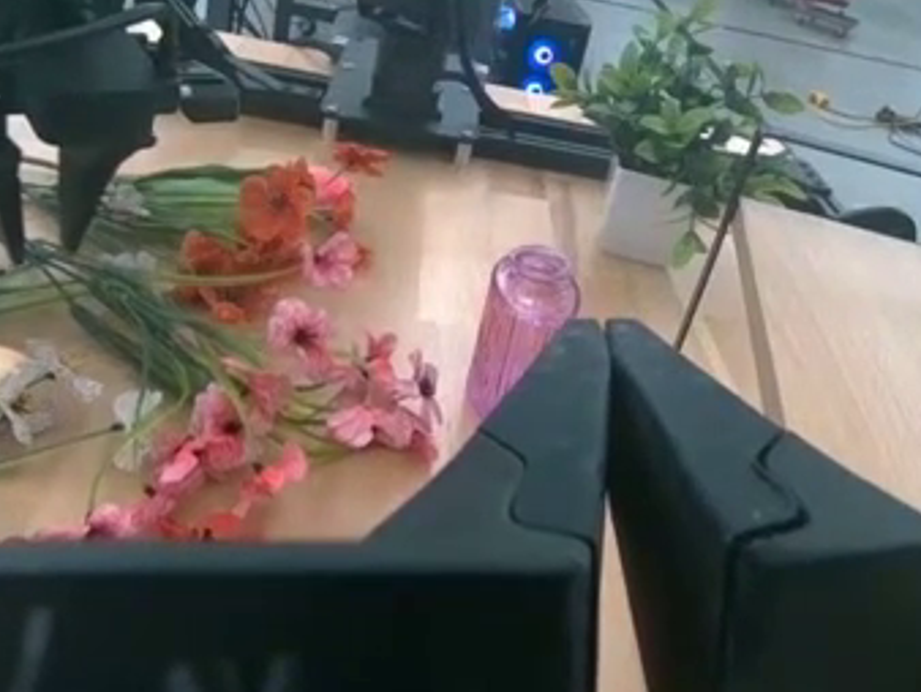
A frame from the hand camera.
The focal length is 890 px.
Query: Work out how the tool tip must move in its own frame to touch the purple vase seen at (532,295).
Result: 0.6 cm left; 12.5 cm down; 29.2 cm forward
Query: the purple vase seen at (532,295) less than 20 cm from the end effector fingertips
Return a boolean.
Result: False
